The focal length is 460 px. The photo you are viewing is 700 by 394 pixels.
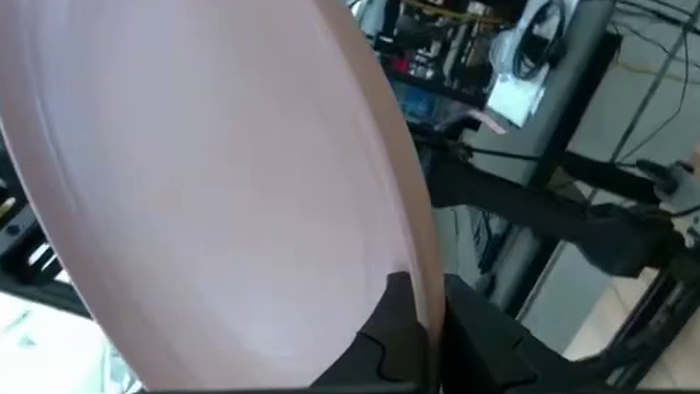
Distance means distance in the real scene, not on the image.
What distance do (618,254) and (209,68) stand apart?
0.534 meters

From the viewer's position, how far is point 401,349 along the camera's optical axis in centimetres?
6.7

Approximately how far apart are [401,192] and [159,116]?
4.50 inches

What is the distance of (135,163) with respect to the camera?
0.183 m

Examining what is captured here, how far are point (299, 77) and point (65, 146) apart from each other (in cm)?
13.9

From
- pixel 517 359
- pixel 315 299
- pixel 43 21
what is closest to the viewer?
pixel 517 359

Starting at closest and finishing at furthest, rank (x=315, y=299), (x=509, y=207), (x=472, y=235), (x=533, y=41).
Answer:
1. (x=315, y=299)
2. (x=509, y=207)
3. (x=533, y=41)
4. (x=472, y=235)

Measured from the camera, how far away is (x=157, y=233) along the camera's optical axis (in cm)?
19.2

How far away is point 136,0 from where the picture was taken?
14.2 centimetres

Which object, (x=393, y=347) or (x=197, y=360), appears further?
(x=197, y=360)

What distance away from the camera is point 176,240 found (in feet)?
0.607

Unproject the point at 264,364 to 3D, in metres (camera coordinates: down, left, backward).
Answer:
(0.063, 0.032, -0.171)

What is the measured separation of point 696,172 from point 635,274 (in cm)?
21.2

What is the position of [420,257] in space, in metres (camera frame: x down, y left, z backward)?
(0.010, -0.012, -0.078)

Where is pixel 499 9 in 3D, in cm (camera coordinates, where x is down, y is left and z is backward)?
(-47.6, -38.1, -115.5)

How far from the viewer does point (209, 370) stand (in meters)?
0.186

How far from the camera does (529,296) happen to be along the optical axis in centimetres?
95.0

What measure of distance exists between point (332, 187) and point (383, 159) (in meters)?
0.042

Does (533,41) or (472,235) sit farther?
(472,235)

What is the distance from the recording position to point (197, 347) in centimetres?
19.1

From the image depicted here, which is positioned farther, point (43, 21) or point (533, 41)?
point (533, 41)

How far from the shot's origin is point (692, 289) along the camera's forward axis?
20.84 inches

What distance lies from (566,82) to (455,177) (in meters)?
0.437
